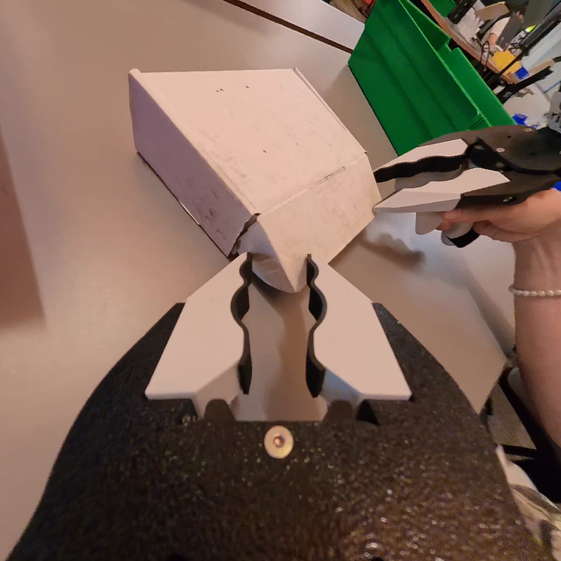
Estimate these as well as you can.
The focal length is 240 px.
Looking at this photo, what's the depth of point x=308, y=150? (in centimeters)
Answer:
approximately 17.8 cm
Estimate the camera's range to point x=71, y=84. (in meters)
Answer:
approximately 0.169 m
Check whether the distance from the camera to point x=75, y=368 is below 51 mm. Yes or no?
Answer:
no
